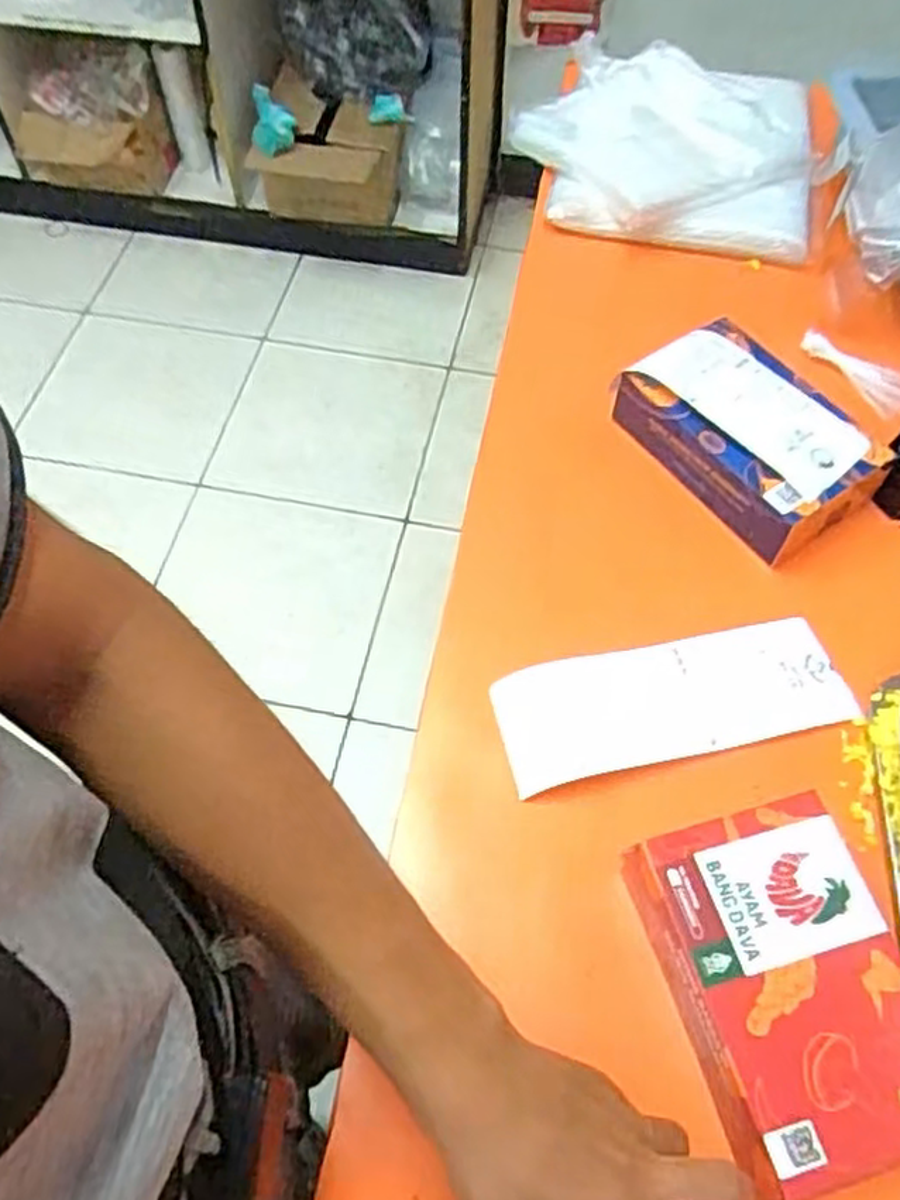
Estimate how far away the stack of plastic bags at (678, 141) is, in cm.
90.2
